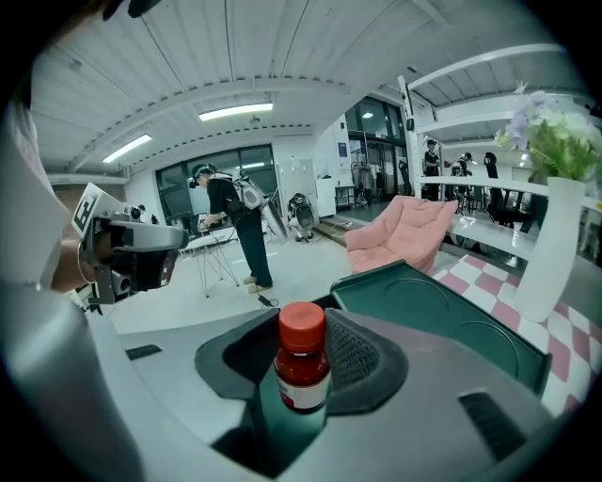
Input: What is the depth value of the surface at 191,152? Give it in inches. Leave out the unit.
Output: 117.5
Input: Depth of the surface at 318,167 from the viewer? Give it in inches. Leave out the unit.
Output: 151.3
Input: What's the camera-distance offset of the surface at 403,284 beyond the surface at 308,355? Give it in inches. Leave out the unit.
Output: 3.1
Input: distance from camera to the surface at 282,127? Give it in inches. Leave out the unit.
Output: 131.5
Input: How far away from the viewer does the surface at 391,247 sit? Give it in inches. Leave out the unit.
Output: 43.8
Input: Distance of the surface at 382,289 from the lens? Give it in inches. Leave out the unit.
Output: 6.6
